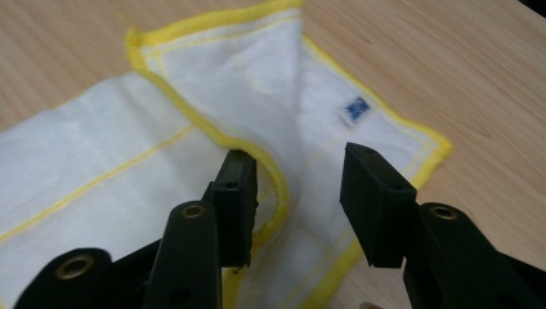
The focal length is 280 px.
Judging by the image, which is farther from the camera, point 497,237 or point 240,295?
point 497,237

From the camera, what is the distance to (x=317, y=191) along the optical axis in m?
0.135

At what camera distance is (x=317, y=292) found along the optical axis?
0.113 m

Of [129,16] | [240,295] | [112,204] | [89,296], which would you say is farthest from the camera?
[129,16]

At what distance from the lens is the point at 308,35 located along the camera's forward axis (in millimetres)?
186

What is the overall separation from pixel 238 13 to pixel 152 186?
0.390ft

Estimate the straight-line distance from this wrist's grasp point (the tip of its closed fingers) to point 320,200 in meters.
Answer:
0.029

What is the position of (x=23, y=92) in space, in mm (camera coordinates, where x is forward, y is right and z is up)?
(130, -116, 29)

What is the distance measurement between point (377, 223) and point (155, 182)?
0.089 metres

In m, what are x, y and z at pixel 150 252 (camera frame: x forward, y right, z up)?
(0.063, -0.028, -0.022)

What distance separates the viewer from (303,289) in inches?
4.46

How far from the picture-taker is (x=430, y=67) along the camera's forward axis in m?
0.197

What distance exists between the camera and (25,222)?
10.2 centimetres

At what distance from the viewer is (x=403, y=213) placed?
2.81 inches

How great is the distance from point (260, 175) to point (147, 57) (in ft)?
0.319

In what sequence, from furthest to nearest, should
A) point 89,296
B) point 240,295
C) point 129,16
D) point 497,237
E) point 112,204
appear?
1. point 129,16
2. point 497,237
3. point 112,204
4. point 240,295
5. point 89,296

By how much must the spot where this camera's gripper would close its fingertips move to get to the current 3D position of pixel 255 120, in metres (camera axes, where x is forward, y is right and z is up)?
(0.015, -0.016, 0.022)

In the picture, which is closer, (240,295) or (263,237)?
(240,295)

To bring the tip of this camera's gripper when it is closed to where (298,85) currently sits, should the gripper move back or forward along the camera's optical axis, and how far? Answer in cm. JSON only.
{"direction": "forward", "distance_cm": 4.7}

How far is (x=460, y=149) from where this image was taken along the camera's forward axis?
16.6cm

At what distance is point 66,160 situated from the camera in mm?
114

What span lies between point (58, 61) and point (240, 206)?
13.6cm

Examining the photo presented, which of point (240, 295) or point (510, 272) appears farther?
point (240, 295)

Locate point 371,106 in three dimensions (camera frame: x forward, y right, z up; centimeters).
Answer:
(16.6, 5.9, 2.9)

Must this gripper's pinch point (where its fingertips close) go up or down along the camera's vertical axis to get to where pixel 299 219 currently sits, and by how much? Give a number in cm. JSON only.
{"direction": "down", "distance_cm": 2.3}

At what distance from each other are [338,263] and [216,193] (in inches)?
2.95

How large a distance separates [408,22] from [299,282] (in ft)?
0.687
